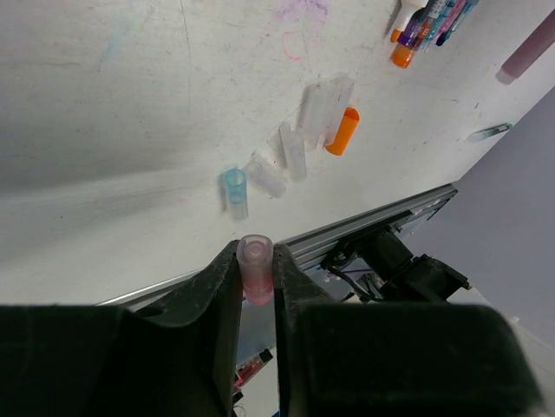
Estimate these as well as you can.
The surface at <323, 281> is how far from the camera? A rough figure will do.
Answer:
0.59 m
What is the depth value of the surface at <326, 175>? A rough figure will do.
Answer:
0.27 m
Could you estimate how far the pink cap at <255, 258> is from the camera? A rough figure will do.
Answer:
0.12 m
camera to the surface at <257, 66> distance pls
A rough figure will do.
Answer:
0.14 m
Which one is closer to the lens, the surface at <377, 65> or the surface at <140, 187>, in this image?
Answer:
the surface at <140, 187>
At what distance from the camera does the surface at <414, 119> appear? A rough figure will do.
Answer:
0.29 m
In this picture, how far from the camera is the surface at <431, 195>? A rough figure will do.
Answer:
0.63 m
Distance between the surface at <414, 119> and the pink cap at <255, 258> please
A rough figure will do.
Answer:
0.23 m
